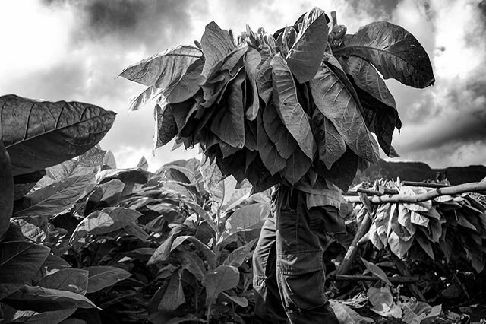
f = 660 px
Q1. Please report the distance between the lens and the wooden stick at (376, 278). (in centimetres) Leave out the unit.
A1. 466.6

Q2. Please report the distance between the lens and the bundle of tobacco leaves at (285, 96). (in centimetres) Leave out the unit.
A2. 264.6

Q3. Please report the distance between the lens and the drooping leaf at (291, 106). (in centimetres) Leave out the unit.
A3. 264.3

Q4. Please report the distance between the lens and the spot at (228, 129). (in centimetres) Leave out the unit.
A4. 268.4

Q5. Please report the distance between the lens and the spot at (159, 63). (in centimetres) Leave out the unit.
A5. 266.8

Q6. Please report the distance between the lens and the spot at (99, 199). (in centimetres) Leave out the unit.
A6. 299.2

